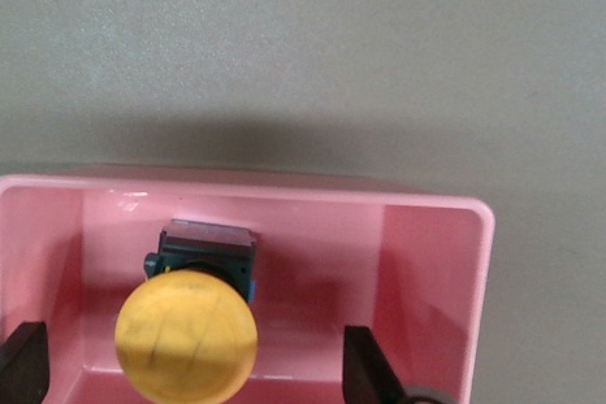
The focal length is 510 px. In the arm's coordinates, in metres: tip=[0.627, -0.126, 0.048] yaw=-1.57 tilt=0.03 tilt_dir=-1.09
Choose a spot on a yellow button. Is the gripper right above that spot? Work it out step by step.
Yellow button: at (187, 343)
Spot straight below the gripper: (200, 338)
Gap right in the image ≈ -0.002 m
Gap up in the image ≈ 0.013 m
Image right, in the arm's axes = (cos(yaw), sin(yaw)) = (cos(-1.57), sin(-1.57)) = (0.001, -1.000)
Image up, in the arm's axes = (-sin(yaw), cos(yaw)) = (1.000, 0.001)
Move = gap right · image right + gap up · image up = -0.002 · (0.001, -1.000) + 0.013 · (1.000, 0.001) = (0.013, 0.002) m
Target = tip + move = (0.627, -0.126) + (0.013, 0.002) = (0.640, -0.124) m
Distance to move = √(0.013² + 0.002²) = 0.013 m
Lined up (within 0.02 m)? 0.013 < 0.02, so yes
